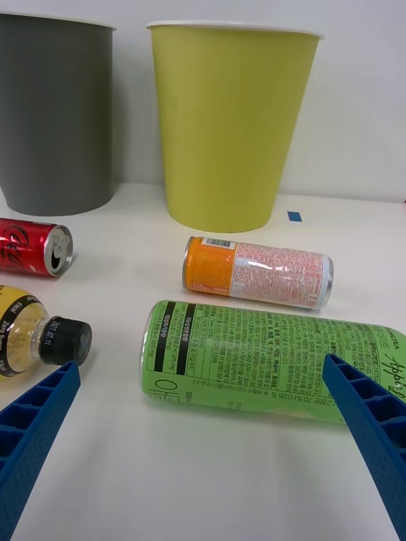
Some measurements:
Q: What is the true 3D distance from the point at (385, 110) to the point at (53, 55), in inches? Say it as you would aloud.
A: Nineteen inches
Q: Find how much deeper the point at (261, 13) is than the point at (85, 28) in this image. Report lengths in inches. Say it as you would aloud.
A: Four inches
Q: how much further back is the point at (352, 234) compared to the point at (238, 344)
Report lengths in inches. Say it as you would aloud.
A: Eleven inches
Q: Distance from camera: which is greater, the point at (106, 91) or the point at (385, 110)?
A: The point at (385, 110)
Q: Depth reading at the point at (53, 55), in inches? Say it as you would aloud.
A: Fourteen inches
Q: Estimate, in the real 3D scene, the distance from the point at (85, 28) to the point at (352, 234). Report lengths in inches. Say it as you would aloud.
A: Sixteen inches
